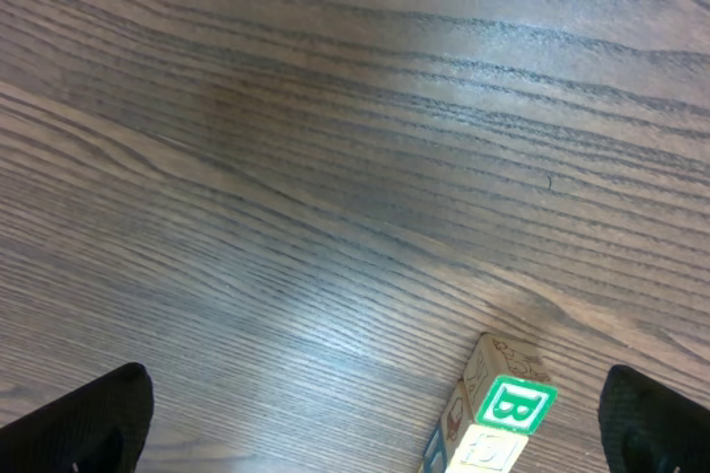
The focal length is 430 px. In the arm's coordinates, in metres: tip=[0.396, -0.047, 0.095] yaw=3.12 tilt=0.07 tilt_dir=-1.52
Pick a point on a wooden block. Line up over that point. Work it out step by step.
Wooden block: pixel (509, 396)
Going straight down, the gripper lands at: (369, 227)
Gap right in the picture ≈ 0.062 m
Gap up in the picture ≈ -0.068 m
Picture right, in the arm's axes = (cos(yaw), sin(yaw)) = (cos(3.12), sin(3.12)) = (-1.000, 0.022)
Picture up, in the arm's axes = (-sin(yaw), cos(yaw)) = (-0.022, -1.000)
Move = gap right × picture right + gap up × picture up = 0.062 × (-1.000, 0.022) + (-0.068) × (-0.022, -1.000) = (-0.061, 0.069) m
Target = tip + move = (0.396, -0.047) + (-0.061, 0.069) = (0.335, 0.022) m
Length of the move = √((-0.061)² + 0.069²) = 0.092 m
Lined up to begin with (within 0.02 m)? 0.092 ≥ 0.02, so no
